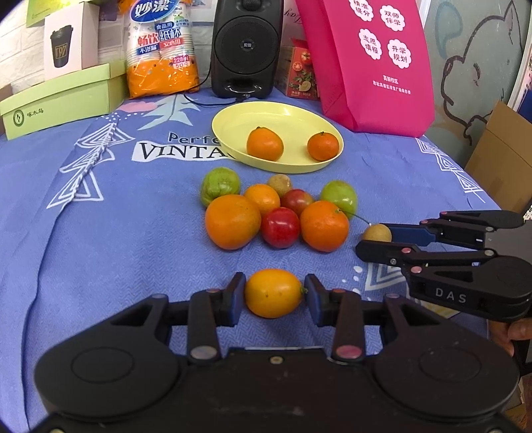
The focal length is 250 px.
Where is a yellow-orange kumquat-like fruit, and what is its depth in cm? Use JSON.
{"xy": [273, 293], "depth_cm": 13.5}
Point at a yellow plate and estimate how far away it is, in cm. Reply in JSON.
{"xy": [233, 123], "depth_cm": 34.4}
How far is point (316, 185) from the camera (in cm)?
27.5
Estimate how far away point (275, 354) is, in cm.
6.0
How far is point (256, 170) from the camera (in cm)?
27.8
